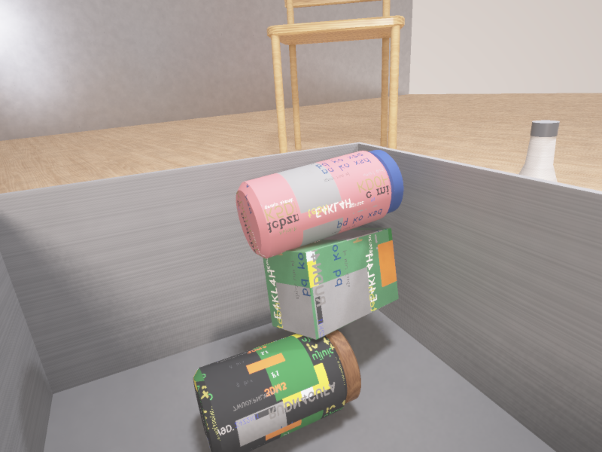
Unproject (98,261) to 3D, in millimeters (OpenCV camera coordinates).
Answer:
(-204, 35, 389)

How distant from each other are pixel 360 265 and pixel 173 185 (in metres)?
0.208

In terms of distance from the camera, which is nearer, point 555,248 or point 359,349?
point 555,248

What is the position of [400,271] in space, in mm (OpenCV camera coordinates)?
(118, 54, 457)

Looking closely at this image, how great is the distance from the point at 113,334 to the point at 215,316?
0.112 metres

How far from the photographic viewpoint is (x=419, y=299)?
0.436 metres

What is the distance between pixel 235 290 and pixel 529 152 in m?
0.416

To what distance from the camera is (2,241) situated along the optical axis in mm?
348

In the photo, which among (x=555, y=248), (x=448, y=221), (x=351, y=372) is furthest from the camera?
(x=448, y=221)

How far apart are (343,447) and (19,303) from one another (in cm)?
32.9

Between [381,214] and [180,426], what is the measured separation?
278 millimetres

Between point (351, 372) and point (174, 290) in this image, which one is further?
point (174, 290)

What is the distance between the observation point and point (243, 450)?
30.4 centimetres

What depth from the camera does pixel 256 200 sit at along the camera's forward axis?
0.323 metres

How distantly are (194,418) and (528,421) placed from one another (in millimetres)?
302

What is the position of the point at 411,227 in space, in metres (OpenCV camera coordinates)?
(0.121, 0.001, 0.423)

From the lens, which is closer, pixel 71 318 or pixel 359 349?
pixel 71 318

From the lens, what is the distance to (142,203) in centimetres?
39.1

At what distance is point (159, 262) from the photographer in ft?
1.367

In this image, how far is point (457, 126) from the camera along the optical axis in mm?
2144

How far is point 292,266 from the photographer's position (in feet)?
1.139

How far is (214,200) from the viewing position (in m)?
0.423

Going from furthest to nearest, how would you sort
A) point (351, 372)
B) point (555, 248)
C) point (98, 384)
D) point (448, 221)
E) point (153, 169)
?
point (153, 169) > point (98, 384) > point (448, 221) > point (351, 372) > point (555, 248)
